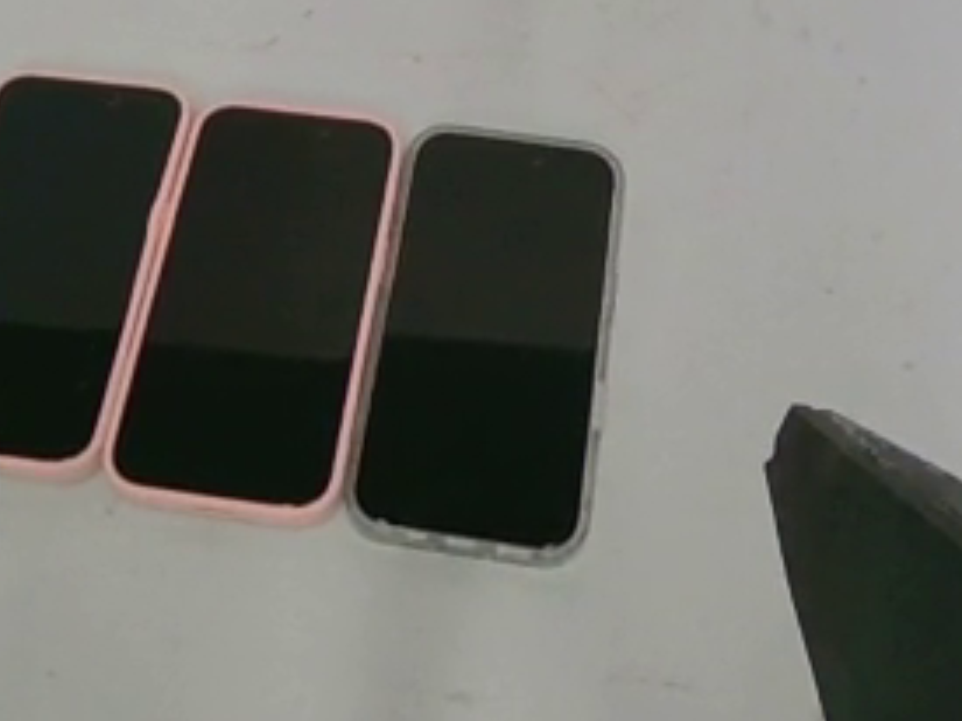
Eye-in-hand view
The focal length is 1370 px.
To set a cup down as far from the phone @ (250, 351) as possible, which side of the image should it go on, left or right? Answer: right
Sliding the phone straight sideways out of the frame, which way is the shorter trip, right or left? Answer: left
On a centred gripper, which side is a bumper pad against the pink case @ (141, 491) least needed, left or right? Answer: right
